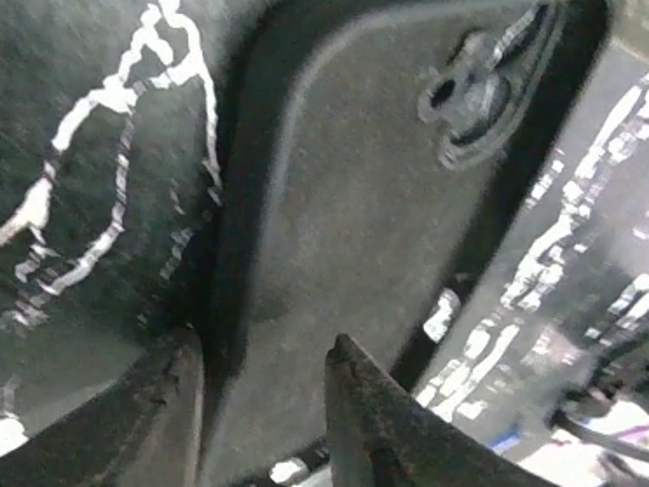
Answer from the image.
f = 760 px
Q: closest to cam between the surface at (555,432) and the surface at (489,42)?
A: The surface at (489,42)
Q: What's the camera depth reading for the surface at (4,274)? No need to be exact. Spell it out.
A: One hundred six millimetres
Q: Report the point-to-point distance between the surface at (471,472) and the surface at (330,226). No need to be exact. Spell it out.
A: Seventy-seven millimetres
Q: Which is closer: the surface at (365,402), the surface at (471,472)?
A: The surface at (471,472)
